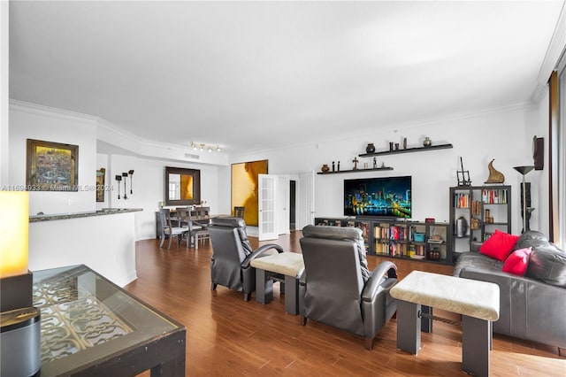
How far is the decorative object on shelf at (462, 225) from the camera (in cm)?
515.6
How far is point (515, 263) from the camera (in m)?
2.58
